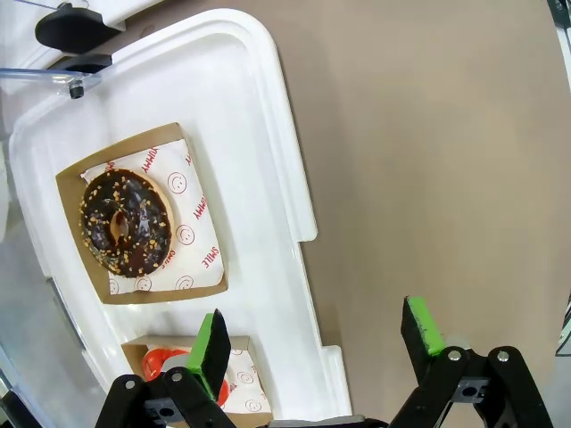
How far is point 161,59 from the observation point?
8.32 inches

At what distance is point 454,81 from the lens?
0.732 ft

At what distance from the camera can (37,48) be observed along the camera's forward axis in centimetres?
21.4

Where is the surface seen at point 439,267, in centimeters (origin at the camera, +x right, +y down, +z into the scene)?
(14.3, 4.2, 26.3)

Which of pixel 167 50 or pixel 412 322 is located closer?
pixel 412 322

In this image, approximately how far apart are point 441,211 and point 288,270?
0.453 ft

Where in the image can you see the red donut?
(153, 363)

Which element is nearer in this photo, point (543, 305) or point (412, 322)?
point (412, 322)

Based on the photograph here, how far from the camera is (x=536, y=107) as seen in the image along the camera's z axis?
220 millimetres

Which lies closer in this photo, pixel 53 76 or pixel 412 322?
pixel 412 322

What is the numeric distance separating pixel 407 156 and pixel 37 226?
370mm

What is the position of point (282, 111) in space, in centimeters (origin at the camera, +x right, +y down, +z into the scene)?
(0.2, -7.9, 22.3)

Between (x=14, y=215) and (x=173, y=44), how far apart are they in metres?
0.245

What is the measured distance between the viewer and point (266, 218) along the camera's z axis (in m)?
0.244

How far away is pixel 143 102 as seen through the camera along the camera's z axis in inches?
8.91

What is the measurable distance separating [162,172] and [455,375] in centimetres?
23.3

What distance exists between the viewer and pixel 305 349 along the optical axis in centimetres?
27.8

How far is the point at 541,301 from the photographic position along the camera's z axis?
0.879ft
